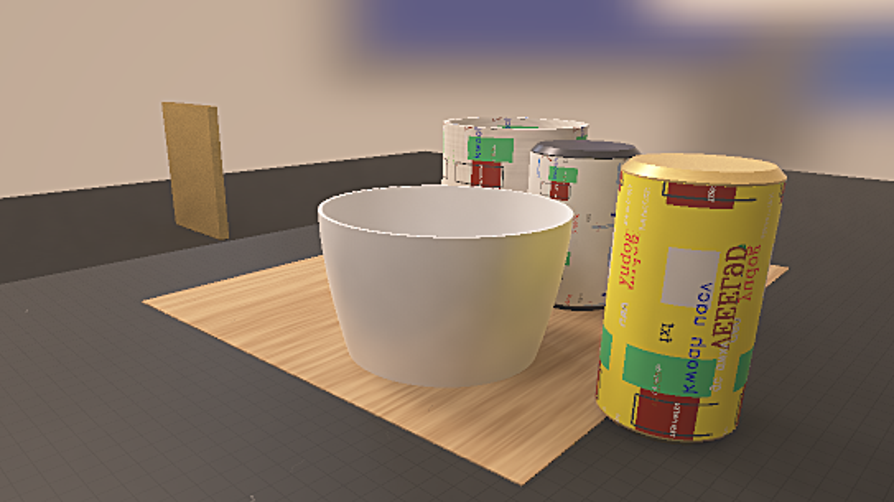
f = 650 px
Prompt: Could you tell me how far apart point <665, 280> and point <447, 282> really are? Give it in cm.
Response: 9.8 cm

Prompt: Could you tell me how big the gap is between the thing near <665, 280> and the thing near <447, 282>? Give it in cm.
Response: 3.0 cm

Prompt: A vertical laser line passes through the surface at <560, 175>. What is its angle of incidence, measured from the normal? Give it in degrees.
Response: 90°

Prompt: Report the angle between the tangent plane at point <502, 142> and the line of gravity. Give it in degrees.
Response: 0°

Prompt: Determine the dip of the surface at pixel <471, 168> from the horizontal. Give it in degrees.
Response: 90°

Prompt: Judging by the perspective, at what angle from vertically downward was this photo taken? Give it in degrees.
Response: 75°

